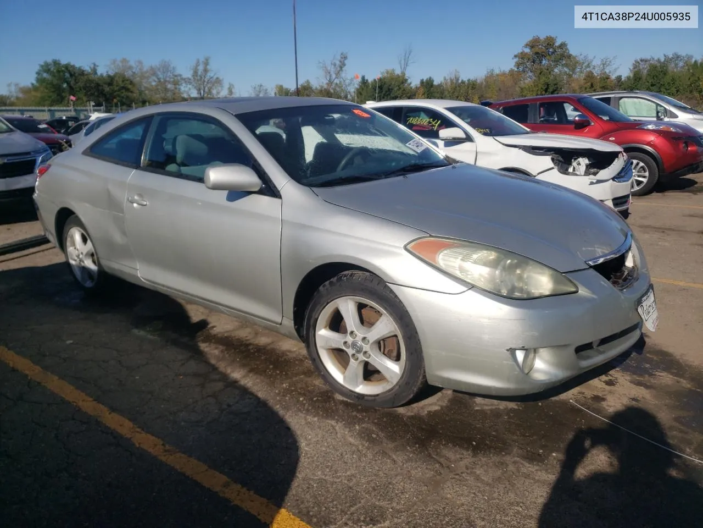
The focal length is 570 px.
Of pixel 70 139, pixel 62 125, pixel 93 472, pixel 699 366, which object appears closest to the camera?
pixel 93 472

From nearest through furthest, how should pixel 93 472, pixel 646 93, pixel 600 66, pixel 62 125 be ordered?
pixel 93 472, pixel 646 93, pixel 62 125, pixel 600 66

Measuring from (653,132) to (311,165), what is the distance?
8.14m

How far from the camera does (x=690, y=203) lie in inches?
352

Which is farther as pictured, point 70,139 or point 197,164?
point 70,139

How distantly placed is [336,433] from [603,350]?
53.2 inches

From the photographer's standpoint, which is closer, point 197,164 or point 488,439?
point 488,439

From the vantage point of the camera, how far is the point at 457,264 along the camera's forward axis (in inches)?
102

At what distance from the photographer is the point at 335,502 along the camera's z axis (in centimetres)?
232

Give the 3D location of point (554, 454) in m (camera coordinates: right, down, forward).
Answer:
(0.93, 0.87, 2.60)

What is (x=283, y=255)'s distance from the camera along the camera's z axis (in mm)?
3100

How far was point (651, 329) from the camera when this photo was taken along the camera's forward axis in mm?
3018

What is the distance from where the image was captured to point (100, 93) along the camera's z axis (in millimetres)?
52062

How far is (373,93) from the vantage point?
114 ft

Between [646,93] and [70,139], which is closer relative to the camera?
[646,93]

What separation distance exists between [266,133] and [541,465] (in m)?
2.37

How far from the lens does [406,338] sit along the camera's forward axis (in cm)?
271

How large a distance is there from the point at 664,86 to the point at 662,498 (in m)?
34.8

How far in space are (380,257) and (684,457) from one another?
1.63 m

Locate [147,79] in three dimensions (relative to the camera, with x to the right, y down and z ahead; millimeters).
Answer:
(-18830, -17005, 52469)

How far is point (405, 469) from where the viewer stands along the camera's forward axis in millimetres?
2504

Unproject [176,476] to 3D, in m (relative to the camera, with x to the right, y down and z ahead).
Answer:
(-0.77, 0.93, 2.49)

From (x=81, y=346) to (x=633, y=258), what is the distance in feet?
11.5
